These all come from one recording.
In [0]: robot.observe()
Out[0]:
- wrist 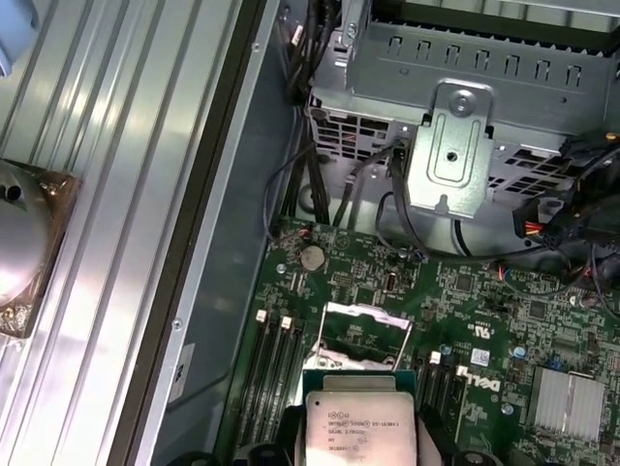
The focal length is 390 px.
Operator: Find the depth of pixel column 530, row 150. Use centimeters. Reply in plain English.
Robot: I'd estimate 22.5 centimeters.
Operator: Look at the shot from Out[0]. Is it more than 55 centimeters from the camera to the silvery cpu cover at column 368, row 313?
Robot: No
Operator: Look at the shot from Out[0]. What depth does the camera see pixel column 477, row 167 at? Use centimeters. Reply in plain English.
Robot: Close to 21.8 centimeters.
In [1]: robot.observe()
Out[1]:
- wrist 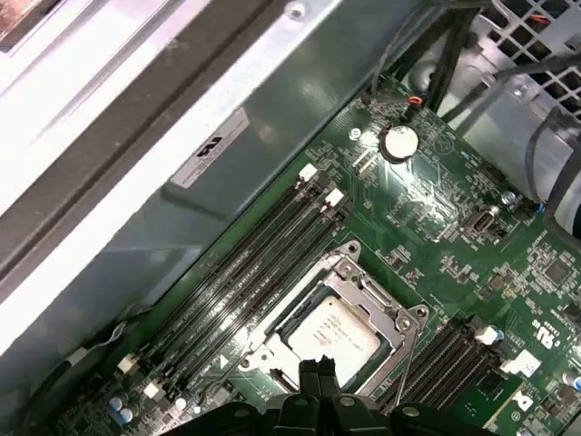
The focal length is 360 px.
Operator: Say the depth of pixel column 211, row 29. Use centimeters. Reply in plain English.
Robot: 7.0 centimeters or so.
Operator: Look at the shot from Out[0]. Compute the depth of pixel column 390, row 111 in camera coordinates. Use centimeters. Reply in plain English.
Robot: 23.5 centimeters, roughly.
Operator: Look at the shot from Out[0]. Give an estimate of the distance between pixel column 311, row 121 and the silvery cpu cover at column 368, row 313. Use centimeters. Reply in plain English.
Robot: ~15.3 centimeters
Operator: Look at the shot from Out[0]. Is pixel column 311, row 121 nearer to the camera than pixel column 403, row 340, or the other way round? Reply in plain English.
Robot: That's pixel column 311, row 121.
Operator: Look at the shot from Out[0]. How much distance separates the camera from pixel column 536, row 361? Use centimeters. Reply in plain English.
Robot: It's about 29.6 centimeters away.
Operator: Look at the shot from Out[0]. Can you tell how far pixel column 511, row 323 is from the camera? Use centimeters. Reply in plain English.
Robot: Roughly 30.1 centimeters from the viewpoint.
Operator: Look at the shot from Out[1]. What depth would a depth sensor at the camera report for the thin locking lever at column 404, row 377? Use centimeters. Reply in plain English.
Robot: Approximately 20.8 centimeters.
